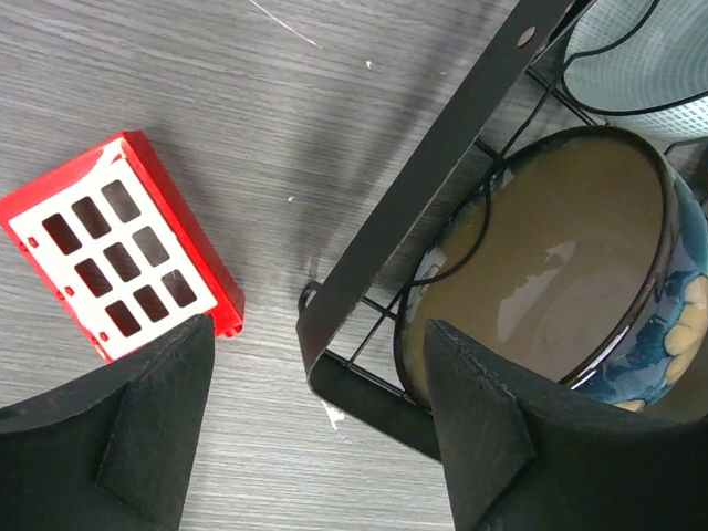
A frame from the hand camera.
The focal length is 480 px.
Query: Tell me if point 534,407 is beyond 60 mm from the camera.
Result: yep
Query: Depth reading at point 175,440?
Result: 106 mm
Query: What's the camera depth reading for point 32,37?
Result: 194 mm
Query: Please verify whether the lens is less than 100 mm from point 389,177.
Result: nope
